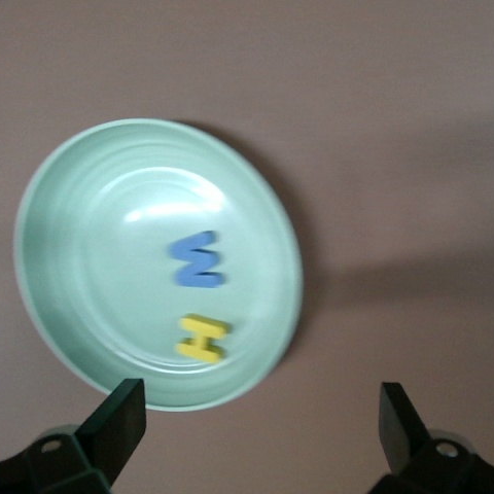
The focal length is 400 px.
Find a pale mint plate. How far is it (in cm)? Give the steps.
Position in the image: (148, 226)
Edges: (49, 156), (266, 374)
Size in pixels = sqrt((266 - 49)**2 + (374 - 156)**2) = 308 px
Actual size ~ 19.9 cm
Depth = focal length * actual size / size in pixels = 400 * 19.9 / 308 = 25.8 cm
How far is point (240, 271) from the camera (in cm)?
27.3
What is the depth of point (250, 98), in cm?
25.2
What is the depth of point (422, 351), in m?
0.270
